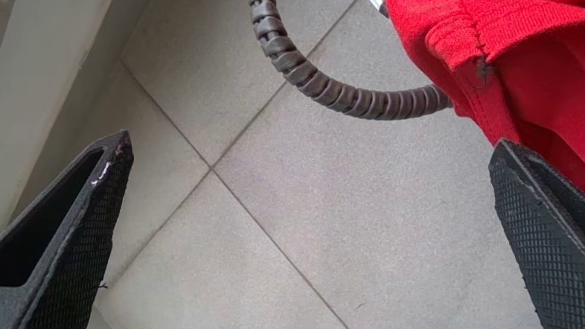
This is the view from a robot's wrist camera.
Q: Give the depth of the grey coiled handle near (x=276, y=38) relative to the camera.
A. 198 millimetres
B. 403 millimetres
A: A
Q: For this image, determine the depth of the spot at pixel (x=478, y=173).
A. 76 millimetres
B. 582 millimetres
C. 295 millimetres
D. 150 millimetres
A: B
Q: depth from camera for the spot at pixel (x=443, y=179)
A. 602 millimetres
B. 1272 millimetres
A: A
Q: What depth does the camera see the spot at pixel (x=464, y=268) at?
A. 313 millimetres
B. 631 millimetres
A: B
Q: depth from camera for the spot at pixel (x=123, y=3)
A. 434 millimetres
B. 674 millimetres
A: B
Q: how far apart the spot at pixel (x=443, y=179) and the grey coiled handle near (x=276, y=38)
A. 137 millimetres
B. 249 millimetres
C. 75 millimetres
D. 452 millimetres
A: D
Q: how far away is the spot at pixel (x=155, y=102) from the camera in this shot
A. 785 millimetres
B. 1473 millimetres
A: A
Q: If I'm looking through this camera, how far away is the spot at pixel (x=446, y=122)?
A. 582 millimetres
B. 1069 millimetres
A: A
